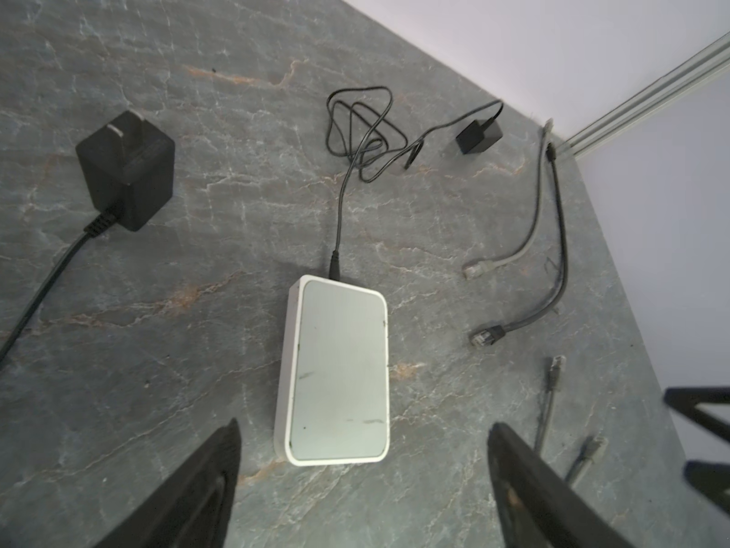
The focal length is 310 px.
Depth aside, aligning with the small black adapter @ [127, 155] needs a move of 10.7 centimetres left and 6.8 centimetres up.
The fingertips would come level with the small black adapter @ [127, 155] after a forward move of 9.3 centimetres.
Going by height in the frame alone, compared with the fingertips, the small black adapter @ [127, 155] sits higher.
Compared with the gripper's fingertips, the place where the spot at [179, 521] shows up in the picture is lower.
